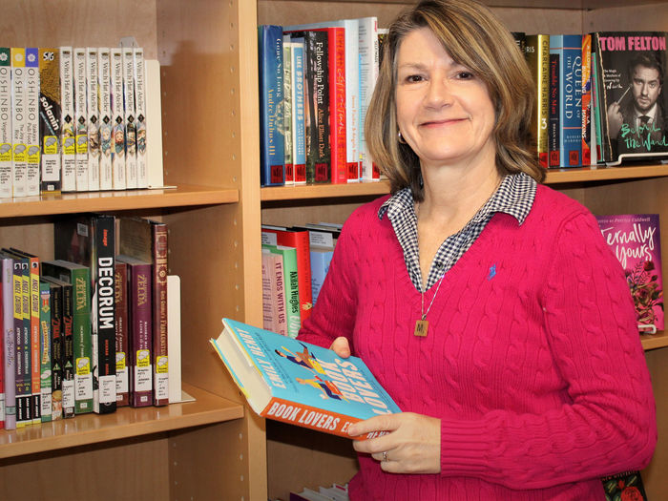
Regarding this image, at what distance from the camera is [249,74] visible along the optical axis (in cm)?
130

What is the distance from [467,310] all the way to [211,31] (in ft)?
2.20

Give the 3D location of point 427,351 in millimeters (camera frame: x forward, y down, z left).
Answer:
(1192, 156, -145)

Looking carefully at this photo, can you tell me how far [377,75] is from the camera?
1522 mm

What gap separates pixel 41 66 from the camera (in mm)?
1312

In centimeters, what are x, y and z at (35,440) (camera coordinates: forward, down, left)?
(123, 30, 47)

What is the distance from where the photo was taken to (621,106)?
69.8 inches

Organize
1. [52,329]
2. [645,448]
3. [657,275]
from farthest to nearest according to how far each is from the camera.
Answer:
[657,275] → [52,329] → [645,448]

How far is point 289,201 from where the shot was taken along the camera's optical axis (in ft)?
6.01

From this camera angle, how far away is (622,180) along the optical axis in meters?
2.03

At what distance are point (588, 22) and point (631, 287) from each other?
0.74 m

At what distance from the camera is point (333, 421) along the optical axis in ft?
3.47

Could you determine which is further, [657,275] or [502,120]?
[657,275]

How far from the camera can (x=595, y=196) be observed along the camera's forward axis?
2.13 metres

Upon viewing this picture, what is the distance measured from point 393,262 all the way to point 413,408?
0.24 m

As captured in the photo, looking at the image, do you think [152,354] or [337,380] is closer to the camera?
[337,380]

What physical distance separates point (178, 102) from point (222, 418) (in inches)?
24.1

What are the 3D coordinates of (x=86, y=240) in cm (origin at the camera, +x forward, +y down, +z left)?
(136, -2, 43)

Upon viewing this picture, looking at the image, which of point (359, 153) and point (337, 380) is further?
point (359, 153)

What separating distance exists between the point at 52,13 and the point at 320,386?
958 millimetres

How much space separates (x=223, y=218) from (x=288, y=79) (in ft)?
0.94

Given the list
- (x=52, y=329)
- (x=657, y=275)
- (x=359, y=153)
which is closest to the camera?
(x=52, y=329)

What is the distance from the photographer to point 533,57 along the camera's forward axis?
1.71m
